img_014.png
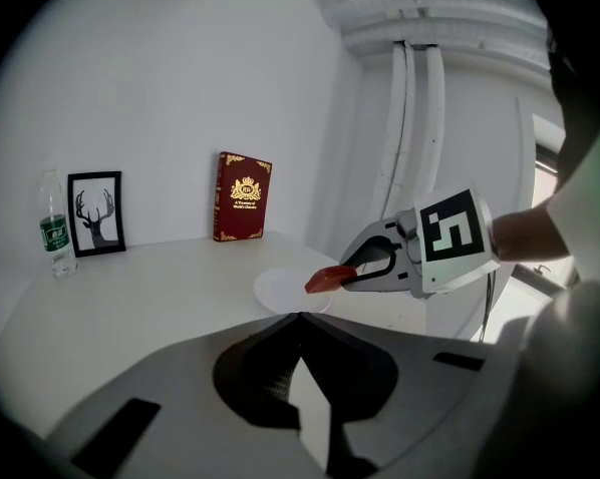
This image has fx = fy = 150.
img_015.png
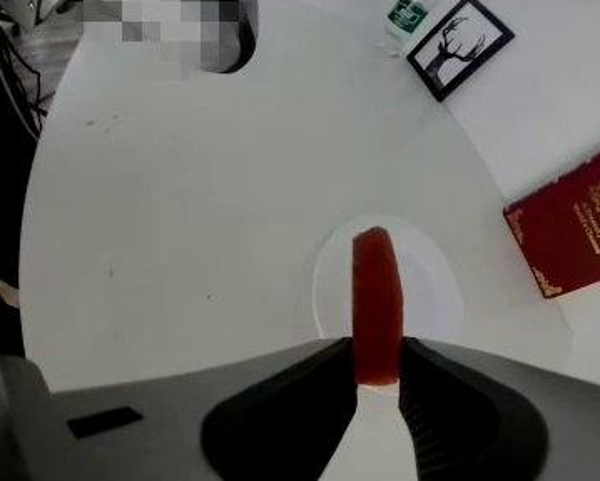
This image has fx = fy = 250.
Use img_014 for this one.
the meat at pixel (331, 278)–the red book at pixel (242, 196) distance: 38.7 cm.
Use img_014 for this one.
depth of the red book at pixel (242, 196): 45.0 cm.
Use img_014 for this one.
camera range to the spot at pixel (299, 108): 51.5 cm.
